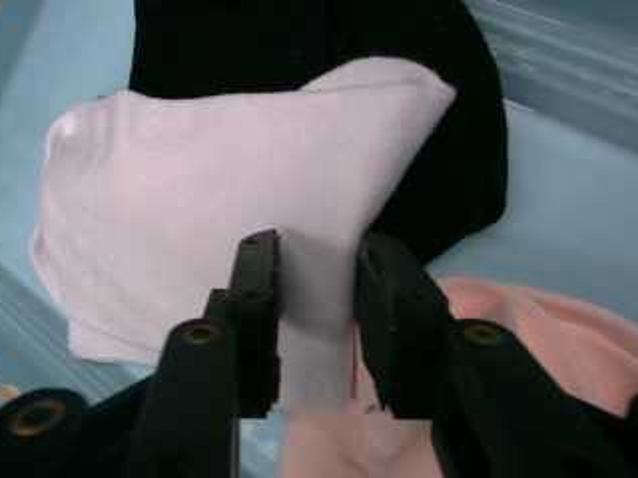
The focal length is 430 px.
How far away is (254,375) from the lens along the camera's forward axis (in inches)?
2.89

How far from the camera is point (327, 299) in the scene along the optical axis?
3.62 inches

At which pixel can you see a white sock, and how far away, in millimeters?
(208, 218), 97 millimeters

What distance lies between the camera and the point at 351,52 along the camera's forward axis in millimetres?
116

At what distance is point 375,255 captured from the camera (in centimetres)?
8.7

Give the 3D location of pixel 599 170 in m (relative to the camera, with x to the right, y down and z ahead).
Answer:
(0.075, -0.018, 0.122)

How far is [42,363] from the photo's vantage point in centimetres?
16.6

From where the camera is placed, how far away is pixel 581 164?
0.405 ft

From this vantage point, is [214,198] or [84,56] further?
[84,56]

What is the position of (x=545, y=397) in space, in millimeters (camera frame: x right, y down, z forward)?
(29, 20, 58)

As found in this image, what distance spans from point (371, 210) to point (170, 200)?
52 mm

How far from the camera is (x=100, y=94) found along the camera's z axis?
0.166m

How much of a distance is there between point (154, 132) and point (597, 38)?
122 mm

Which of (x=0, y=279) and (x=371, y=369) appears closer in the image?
(x=371, y=369)

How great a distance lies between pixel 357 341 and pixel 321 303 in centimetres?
1.1

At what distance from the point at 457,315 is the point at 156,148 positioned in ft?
0.302

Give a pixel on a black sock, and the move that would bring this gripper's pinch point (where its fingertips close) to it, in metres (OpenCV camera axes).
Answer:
(445, 150), offset (0.032, -0.028, -0.003)

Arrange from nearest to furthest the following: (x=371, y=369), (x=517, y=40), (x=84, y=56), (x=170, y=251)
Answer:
1. (x=371, y=369)
2. (x=170, y=251)
3. (x=517, y=40)
4. (x=84, y=56)

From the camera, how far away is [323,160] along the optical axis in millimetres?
87
